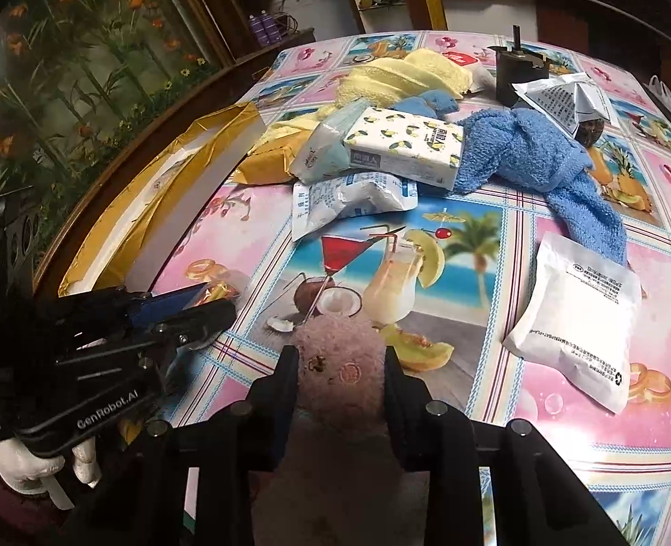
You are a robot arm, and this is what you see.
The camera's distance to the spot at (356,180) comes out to 16 centimeters.
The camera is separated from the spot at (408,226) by 17 centimeters.
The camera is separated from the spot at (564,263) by 12 centimeters.
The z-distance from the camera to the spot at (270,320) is 16 centimeters.
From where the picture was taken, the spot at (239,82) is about 114 centimeters away.
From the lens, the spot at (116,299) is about 14 centimeters away.
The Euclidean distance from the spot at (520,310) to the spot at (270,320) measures 13 centimeters.
